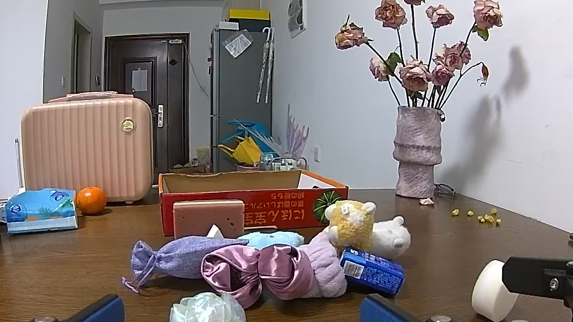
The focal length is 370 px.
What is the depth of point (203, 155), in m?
5.015
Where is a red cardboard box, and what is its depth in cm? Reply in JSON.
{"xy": [282, 200], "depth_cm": 61.0}
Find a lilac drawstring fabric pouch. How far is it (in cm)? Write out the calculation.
Pixel: (180, 258)
Edges: (179, 238), (188, 278)
Span in pixels = √((188 - 179)² + (278 - 238)²) = 41 px
Real span ≈ 4.7 cm
Distance from the camera = focal length × real span / span in pixels = 370 × 4.7 / 41 = 42.4 cm
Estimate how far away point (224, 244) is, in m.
0.390
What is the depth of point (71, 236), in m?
0.571
